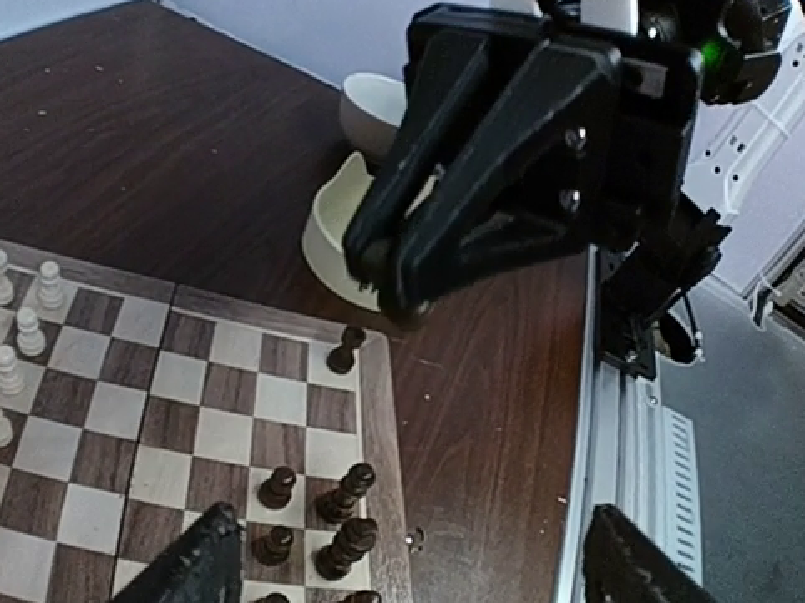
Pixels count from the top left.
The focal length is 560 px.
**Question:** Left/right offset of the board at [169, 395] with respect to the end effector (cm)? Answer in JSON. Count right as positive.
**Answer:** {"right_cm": -13.0}

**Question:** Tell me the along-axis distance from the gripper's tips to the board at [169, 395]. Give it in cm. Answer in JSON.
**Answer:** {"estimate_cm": 15.2}

